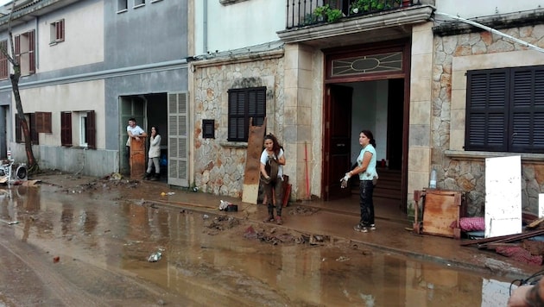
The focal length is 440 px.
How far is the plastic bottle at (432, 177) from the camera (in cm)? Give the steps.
Edges: (434, 168), (432, 188)
True span ≈ 33.5 cm
Apparent span = √((434 − 432)² + (188 − 168)²) = 20 px
Distance from the camera = focal length × true span / apparent span = 440 × 33.5 / 20 = 737.0 cm
